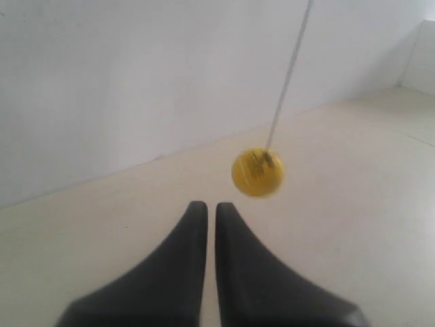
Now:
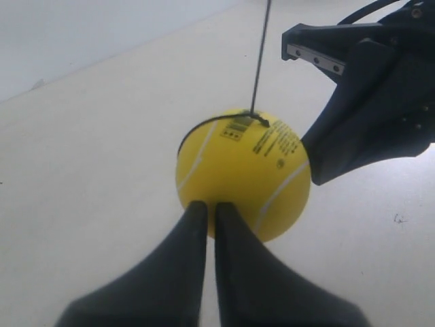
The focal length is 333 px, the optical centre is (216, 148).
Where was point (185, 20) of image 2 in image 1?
[278, 118]
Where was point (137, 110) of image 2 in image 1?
[228, 189]
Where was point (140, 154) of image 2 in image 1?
hidden
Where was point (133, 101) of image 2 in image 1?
[226, 181]
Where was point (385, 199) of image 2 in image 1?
[409, 309]
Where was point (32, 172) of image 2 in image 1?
[153, 222]
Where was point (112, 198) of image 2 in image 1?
hidden
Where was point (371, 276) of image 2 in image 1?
out of view
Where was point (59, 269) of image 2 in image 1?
hidden
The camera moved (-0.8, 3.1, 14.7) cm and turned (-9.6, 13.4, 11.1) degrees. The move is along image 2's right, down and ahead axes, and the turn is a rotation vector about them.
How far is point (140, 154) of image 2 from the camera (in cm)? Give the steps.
Match in image 1: hidden, so can't triangulate
Depth by eye ≈ 37.6 cm
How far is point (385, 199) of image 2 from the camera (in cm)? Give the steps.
Match in image 1: (409, 309)
Lens distortion: small
Corrected for the turn = (409, 309) rotated by (9.6, -13.4, -11.1) degrees = (327, 206)
Disparity in x = 327 - 385 = -58 px
Pixels from centre = 327 - 216 = 111 px
Depth = (focal length · move right - pixels from centre · move ahead) / disparity = (333 · (-0.8) - 111 · 14.7) / (-58) = (-266.4 - 1631.7) / (-58) = -1898.1 / (-58) = 32.7 cm
